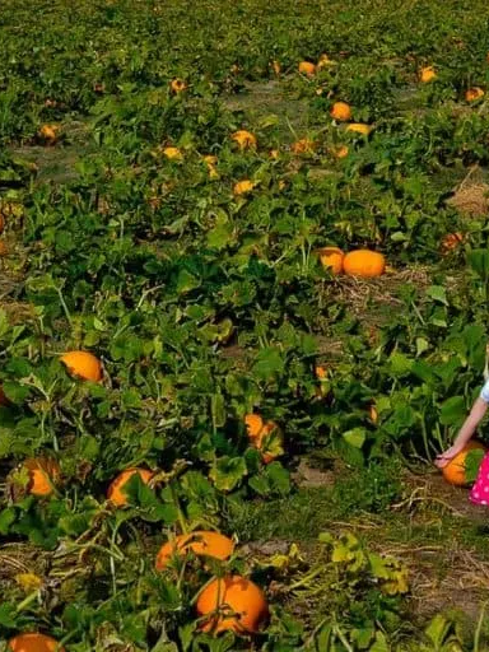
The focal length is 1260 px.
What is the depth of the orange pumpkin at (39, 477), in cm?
482.4
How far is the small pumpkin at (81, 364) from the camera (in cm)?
594.5
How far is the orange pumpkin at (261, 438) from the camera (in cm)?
529.7
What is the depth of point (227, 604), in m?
4.121
